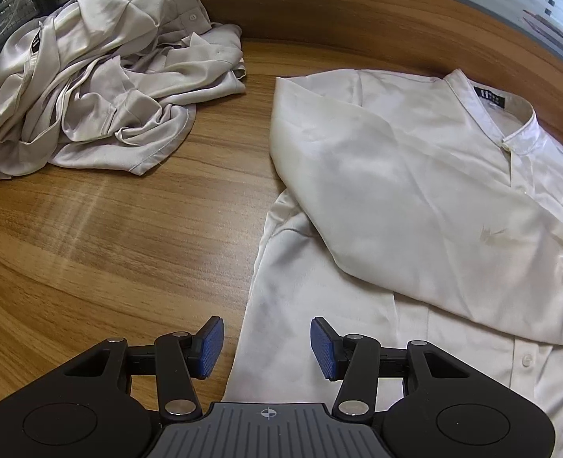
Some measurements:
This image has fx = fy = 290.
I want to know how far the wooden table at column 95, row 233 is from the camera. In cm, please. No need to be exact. Approximately 21 centimetres
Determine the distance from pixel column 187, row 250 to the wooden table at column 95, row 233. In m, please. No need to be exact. Approximately 0.09 metres
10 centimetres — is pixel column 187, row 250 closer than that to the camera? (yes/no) No
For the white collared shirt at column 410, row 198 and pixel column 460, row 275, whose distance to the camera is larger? The white collared shirt at column 410, row 198
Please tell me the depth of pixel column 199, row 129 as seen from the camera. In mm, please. Approximately 261 millimetres
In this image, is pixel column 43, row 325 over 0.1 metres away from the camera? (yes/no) Yes
